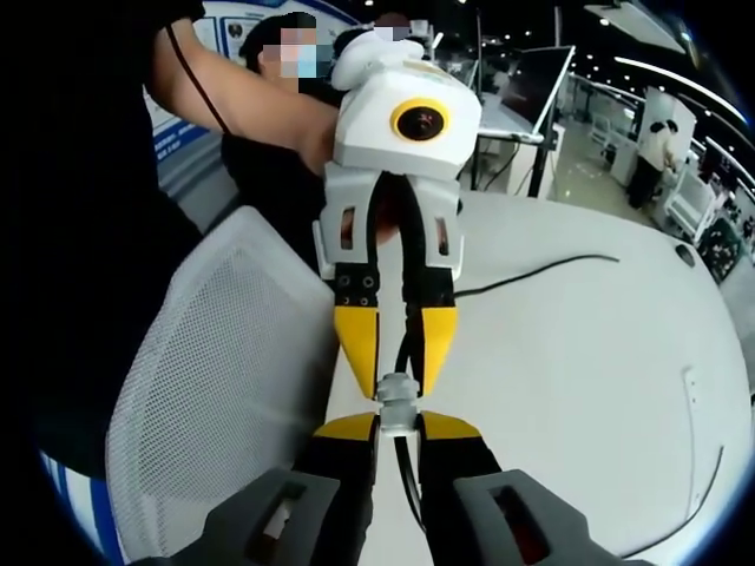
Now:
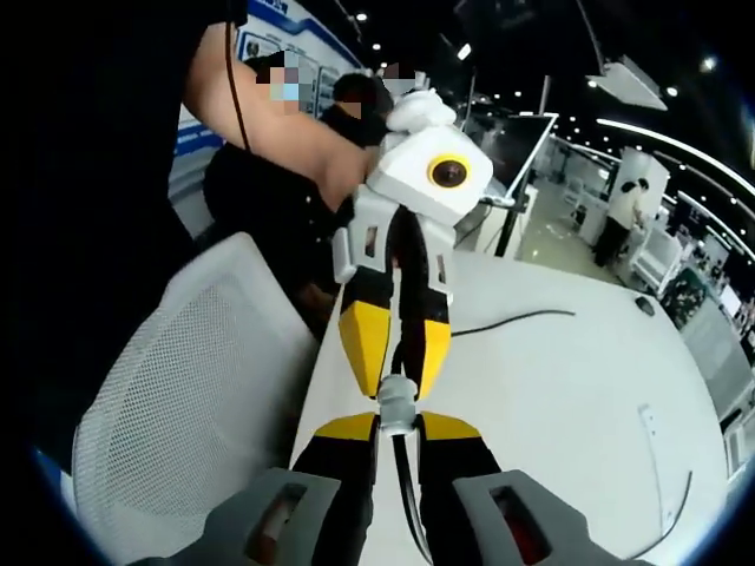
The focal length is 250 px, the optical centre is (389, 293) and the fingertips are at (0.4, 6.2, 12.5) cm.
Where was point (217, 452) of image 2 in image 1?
[254, 426]
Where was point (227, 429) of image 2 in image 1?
[261, 402]
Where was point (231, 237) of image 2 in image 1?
[236, 213]
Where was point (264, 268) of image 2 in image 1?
[276, 237]
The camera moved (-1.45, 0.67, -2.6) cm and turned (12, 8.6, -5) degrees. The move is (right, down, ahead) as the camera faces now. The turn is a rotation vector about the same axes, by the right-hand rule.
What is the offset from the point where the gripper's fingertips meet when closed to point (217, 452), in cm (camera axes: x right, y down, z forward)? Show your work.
Same point in image 1: (254, 426)
Lens distortion: too large to triangulate
Estimated depth ≈ 17.6 cm
Right of the camera ≈ -18.1 cm
Down from the camera ≈ 16.8 cm
From the fingertips = (right, down, depth) - fingertips = (-18.1, 16.8, 17.6) - (0.4, 6.2, 12.5) = (-18.5, 10.6, 5.1) cm
Between the fingers? no
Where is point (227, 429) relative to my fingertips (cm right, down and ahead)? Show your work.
Same point in image 1: (261, 402)
Lens distortion: too large to triangulate
Estimated depth ≈ 20.1 cm
Right of the camera ≈ -17.8 cm
Down from the camera ≈ 15.0 cm
From the fingertips = (right, down, depth) - fingertips = (-17.8, 15.0, 20.1) - (0.4, 6.2, 12.5) = (-18.2, 8.8, 7.6) cm
Between the fingers? no
